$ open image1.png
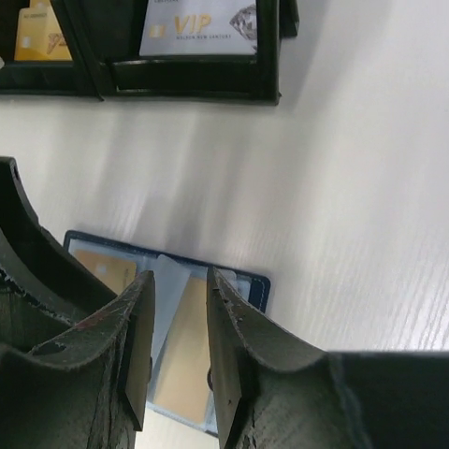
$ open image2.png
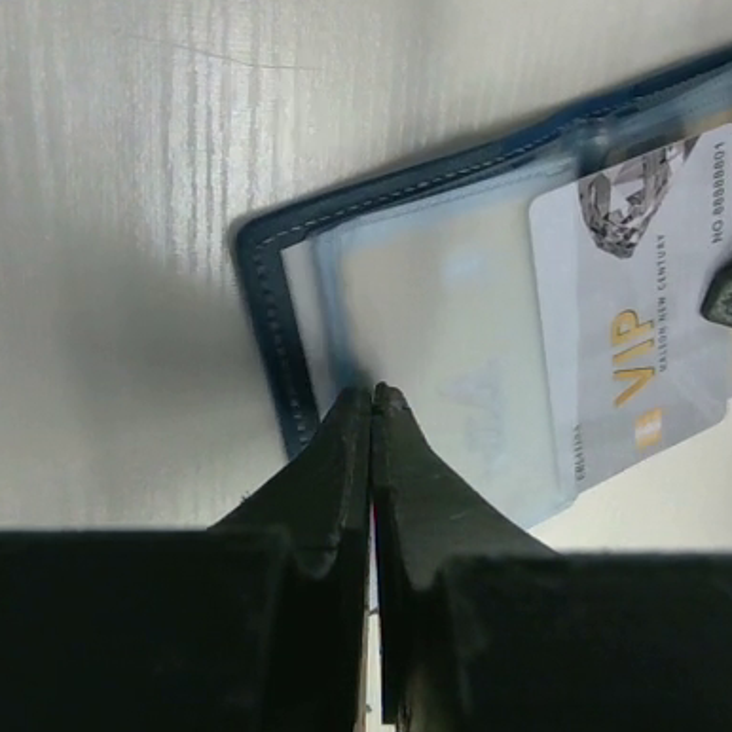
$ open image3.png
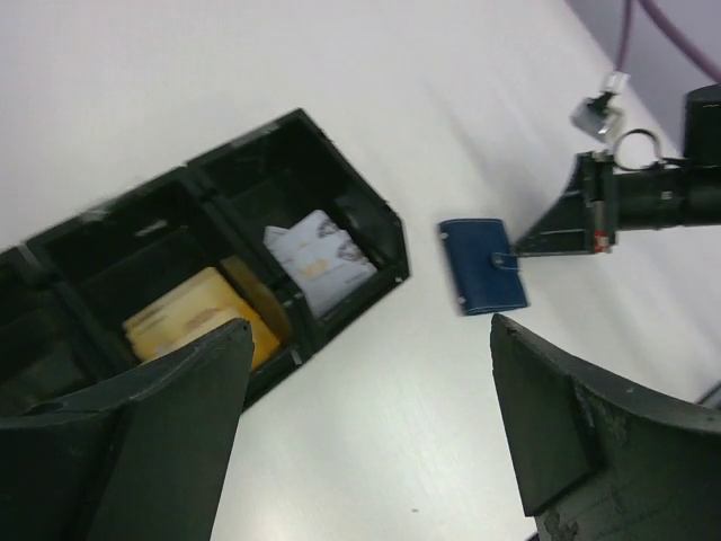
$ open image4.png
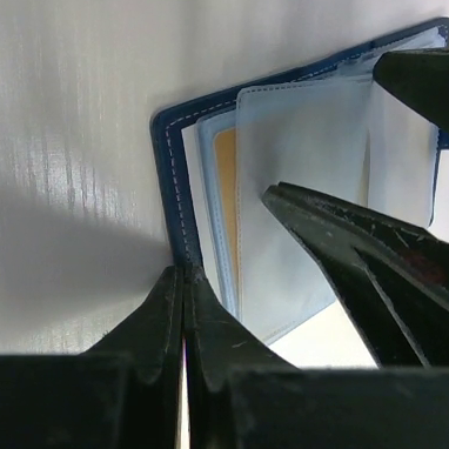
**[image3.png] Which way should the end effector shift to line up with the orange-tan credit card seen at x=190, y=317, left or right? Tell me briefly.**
Confirmed: left.

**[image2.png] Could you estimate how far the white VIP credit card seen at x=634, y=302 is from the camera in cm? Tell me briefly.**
Around 17.5 centimeters.

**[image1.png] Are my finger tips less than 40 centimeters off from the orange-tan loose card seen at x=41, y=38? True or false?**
True

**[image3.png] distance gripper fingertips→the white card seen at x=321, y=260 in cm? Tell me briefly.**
27.0 centimeters from the fingertips.

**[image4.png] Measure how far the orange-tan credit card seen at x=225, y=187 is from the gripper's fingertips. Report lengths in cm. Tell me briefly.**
Around 3.2 centimeters, I'd say.

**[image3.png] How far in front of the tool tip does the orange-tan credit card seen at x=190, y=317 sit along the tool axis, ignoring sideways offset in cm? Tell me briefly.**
The orange-tan credit card seen at x=190, y=317: 12.1 centimeters.

